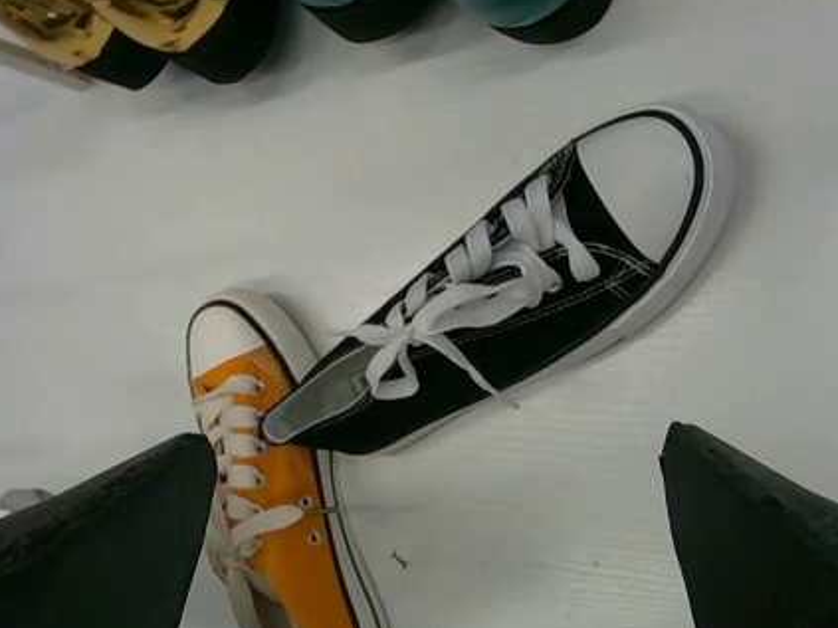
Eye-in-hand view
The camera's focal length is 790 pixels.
Query: If I poke the left side of the orange shoe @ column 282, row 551, as seen in the image, does it move closer to the black sneaker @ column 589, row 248?
a) no
b) yes
Result: b
Query: If the orange shoe is dragged toward the black sneaker, which side of the orange shoe trails, left or right?
a) left
b) right
Result: a
